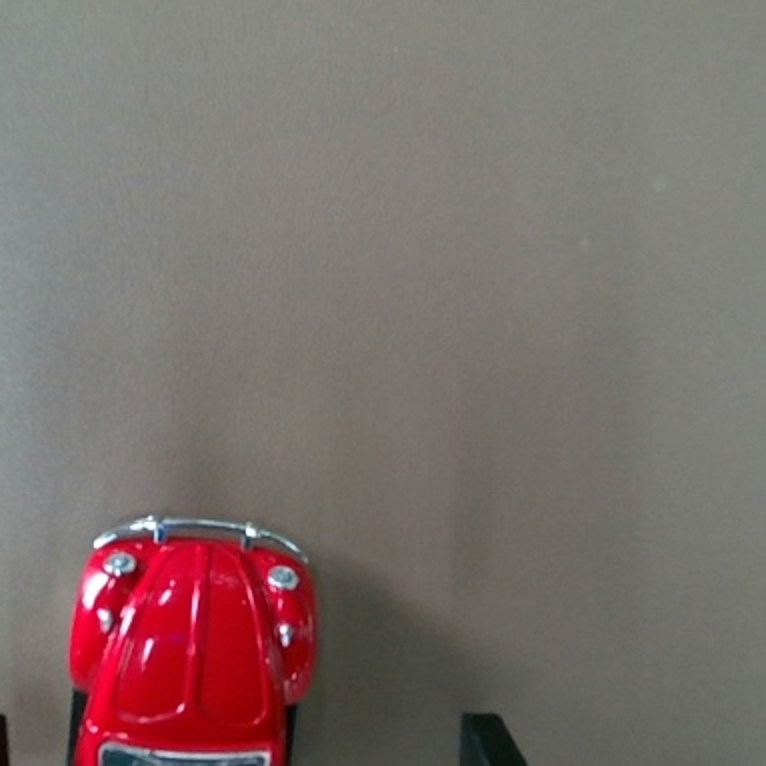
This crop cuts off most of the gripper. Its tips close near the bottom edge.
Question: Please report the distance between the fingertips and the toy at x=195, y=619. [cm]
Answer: 3.3 centimetres

